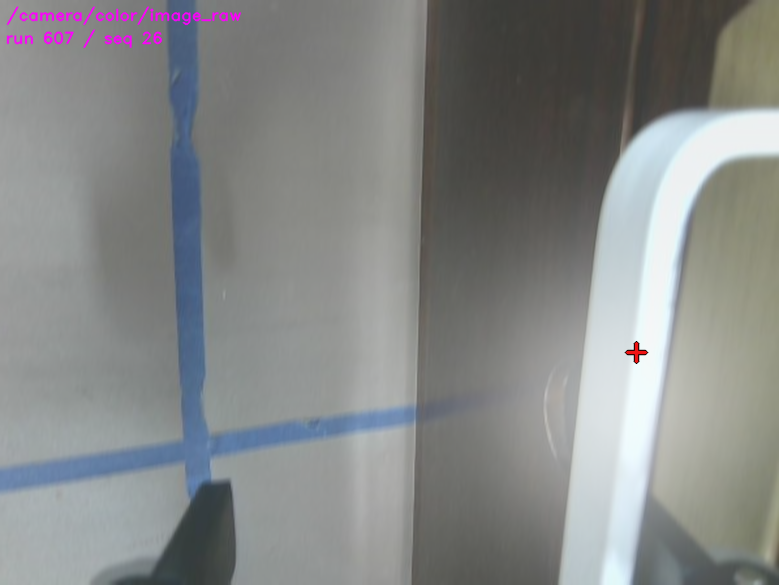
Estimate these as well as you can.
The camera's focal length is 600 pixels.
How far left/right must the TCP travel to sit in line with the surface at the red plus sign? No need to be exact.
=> Right: 4 centimeters
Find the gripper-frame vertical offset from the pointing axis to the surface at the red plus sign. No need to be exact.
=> Up: 5 centimeters
